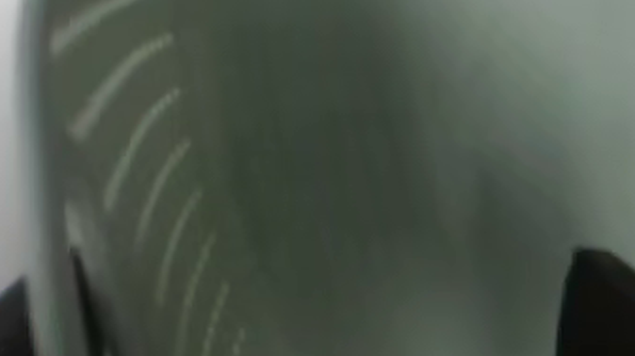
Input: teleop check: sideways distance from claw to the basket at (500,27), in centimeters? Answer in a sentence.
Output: The lateral offset of the basket at (500,27) from the gripper fingertips is 3.7 cm to the right.
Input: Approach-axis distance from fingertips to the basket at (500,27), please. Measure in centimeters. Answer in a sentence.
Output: Ignoring sideways offset, the basket at (500,27) is ahead of the fingertips along the approach axis by 8.6 cm.
